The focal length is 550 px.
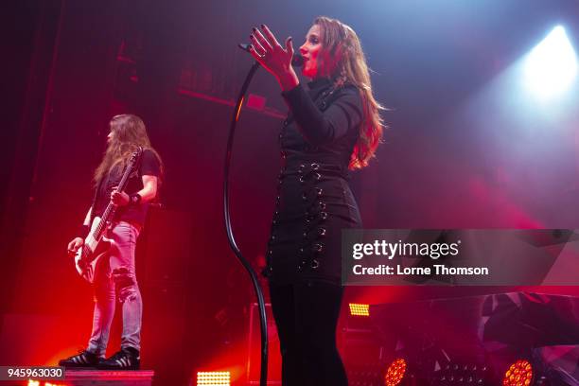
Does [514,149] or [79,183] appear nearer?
[79,183]

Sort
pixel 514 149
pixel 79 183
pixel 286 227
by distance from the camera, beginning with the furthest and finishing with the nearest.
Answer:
pixel 514 149 > pixel 79 183 > pixel 286 227

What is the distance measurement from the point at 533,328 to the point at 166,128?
2977mm

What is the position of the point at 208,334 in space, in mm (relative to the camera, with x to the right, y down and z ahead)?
(-627, 1096, 4285)

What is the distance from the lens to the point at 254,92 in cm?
528

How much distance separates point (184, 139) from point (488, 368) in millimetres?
2834

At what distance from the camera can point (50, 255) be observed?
11.9 feet

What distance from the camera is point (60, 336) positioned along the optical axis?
3.48 metres

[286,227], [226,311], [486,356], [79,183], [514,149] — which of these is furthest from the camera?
[514,149]

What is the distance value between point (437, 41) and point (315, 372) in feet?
15.0

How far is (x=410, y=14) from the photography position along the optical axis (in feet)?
16.5

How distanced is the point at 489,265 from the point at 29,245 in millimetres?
3300

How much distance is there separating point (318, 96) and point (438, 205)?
4.53m

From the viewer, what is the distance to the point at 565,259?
12.9 ft

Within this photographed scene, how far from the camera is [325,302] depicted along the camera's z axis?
1.31m

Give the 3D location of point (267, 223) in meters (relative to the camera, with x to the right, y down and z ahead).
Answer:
(-0.21, 0.29, 5.27)

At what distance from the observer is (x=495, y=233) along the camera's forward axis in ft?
16.6

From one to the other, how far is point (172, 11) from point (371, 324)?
2906 mm

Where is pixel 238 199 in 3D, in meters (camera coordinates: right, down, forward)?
(-0.47, 0.06, 5.14)

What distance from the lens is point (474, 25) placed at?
5109mm

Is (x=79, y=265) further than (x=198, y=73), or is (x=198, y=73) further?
(x=198, y=73)

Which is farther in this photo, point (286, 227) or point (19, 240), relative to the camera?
point (19, 240)

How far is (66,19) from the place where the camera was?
12.7ft
